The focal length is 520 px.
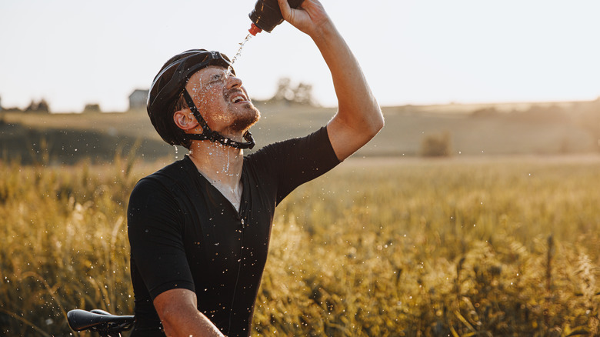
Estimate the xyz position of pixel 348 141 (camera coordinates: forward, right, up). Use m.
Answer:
(2.96, 0.28, 0.15)

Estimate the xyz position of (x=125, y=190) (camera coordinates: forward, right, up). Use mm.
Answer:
(5320, -1797, -225)

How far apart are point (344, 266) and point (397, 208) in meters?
5.85

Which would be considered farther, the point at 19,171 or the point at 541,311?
the point at 19,171

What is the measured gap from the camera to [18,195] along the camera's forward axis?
7.61m

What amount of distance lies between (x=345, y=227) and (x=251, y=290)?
4.35 m

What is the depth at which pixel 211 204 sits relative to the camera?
2521 mm

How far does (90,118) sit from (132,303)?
43.4m

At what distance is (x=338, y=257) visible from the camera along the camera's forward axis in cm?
528

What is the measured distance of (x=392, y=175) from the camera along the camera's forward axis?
22.5m

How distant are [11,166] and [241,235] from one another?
7.46 metres

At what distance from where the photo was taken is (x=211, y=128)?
275 centimetres

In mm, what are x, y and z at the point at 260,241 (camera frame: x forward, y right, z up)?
(2660, -203, -373)

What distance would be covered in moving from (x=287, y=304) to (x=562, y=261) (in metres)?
2.63

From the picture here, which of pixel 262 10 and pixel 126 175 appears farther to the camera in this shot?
pixel 126 175

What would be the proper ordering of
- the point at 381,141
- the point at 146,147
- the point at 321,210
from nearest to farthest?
the point at 321,210 < the point at 146,147 < the point at 381,141

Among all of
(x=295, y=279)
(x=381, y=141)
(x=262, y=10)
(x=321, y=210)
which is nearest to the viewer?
(x=262, y=10)

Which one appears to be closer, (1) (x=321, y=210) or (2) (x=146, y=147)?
(1) (x=321, y=210)

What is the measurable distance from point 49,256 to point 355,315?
3696 mm

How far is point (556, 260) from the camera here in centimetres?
522

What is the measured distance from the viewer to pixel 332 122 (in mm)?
2953

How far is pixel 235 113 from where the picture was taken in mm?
2713

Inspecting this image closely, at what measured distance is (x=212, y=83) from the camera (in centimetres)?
279
